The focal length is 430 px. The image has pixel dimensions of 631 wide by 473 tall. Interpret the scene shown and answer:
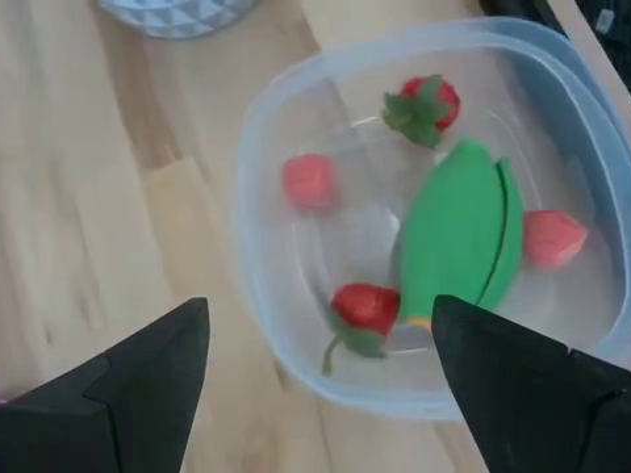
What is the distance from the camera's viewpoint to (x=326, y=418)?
0.223 m

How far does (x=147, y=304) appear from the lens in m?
0.240

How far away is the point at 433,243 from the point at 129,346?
14.6 cm

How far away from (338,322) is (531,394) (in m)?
0.136

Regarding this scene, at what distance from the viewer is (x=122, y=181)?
255mm

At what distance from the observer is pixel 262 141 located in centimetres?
20.4

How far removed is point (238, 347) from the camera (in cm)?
23.3

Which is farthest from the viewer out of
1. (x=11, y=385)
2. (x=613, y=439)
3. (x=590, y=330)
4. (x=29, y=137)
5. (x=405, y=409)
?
(x=29, y=137)

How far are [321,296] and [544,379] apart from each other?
0.547 ft

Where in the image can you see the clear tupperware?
(437, 225)

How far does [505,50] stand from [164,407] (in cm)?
20.8

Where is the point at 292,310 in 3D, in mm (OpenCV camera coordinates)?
(-13, 41, 234)

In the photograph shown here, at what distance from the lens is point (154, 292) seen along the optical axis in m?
0.242

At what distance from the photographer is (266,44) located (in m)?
0.264

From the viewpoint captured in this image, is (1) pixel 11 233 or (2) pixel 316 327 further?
(1) pixel 11 233

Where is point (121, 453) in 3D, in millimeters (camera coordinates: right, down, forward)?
(-28, 31, 59)

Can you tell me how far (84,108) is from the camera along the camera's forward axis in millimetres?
267

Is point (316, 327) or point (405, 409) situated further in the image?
point (316, 327)
